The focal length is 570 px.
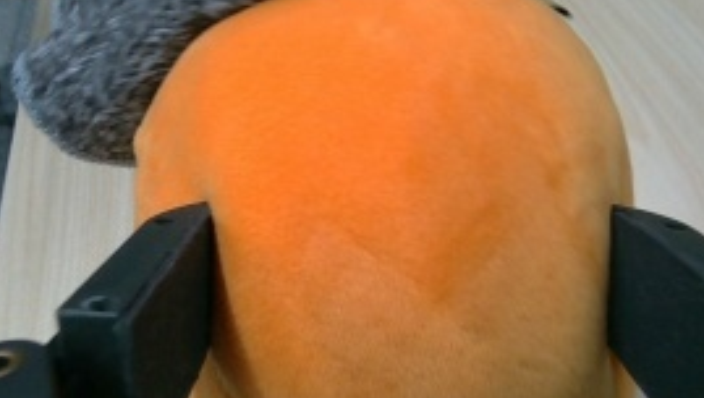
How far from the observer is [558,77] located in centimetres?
9.2

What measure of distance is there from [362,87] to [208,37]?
3.8cm

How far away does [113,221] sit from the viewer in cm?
22.3

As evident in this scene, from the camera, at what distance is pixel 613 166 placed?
9.6 cm

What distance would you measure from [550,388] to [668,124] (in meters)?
0.187

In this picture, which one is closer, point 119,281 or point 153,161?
point 119,281

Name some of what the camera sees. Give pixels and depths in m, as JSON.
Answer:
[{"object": "orange plush", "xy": [401, 223], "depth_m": 0.079}]

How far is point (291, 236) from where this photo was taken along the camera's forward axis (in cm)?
8.0

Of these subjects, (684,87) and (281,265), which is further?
(684,87)

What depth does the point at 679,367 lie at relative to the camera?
0.076 metres

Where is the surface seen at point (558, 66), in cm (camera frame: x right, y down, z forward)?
(3.4, -2.2, 9.2)

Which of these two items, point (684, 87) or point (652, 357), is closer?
point (652, 357)

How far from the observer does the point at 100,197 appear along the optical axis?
0.759ft

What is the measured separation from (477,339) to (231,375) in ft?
0.121

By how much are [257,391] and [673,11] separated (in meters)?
0.277

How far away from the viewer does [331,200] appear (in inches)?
3.18

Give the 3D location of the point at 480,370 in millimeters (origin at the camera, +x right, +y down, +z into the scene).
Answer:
(17, 23, 77)

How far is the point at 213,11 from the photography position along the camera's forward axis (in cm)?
12.0
